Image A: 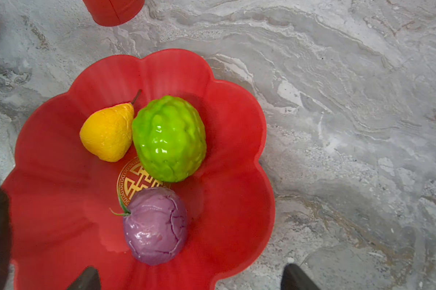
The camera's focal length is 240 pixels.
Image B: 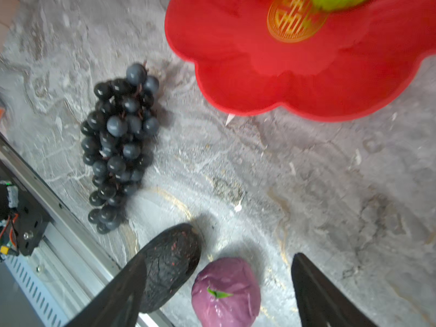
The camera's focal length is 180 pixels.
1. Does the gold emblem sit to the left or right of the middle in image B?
right
